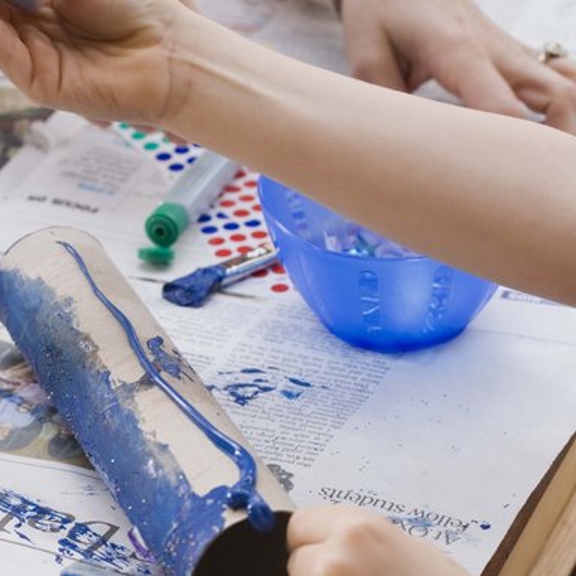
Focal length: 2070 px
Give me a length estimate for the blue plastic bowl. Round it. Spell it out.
fourteen centimetres

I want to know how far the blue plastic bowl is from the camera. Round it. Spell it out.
one hundred twenty-one centimetres

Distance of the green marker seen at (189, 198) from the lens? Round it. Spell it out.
one hundred thirty-seven centimetres

